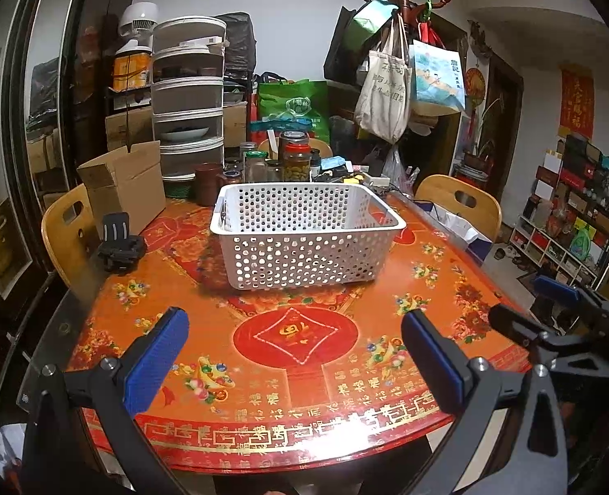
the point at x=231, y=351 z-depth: 0.31 m
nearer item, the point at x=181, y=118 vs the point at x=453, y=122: the point at x=181, y=118
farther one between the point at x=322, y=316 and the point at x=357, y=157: the point at x=357, y=157
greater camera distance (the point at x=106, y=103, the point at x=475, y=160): the point at x=475, y=160
